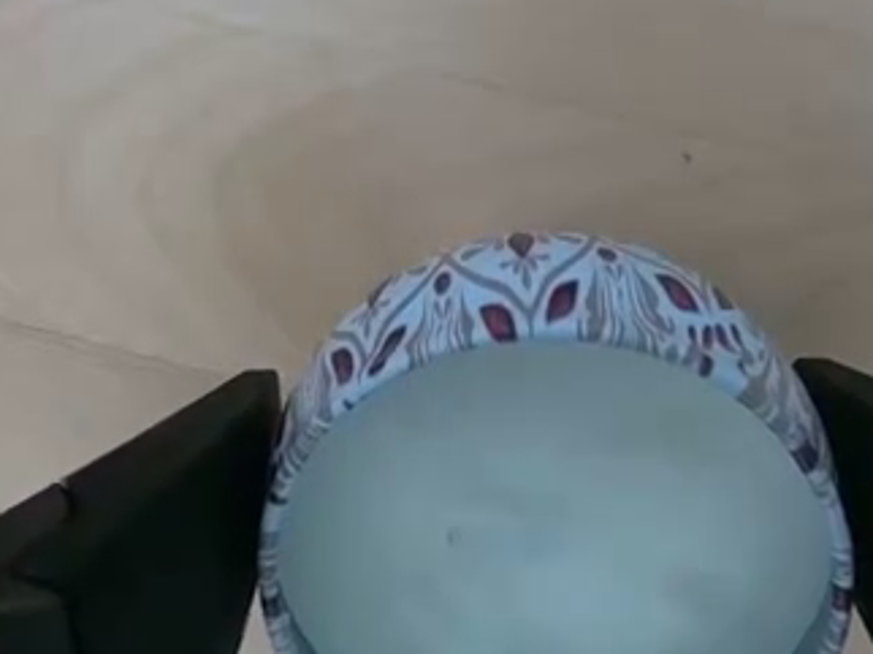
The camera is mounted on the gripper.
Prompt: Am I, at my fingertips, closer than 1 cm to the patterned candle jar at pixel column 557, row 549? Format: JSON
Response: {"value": false}

